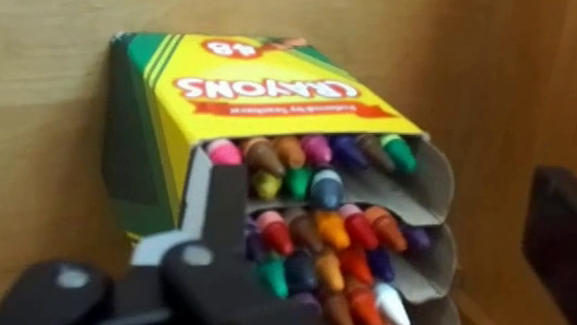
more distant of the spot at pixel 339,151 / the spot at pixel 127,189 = spot at pixel 127,189
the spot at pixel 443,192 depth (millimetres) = 230
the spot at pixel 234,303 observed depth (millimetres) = 107
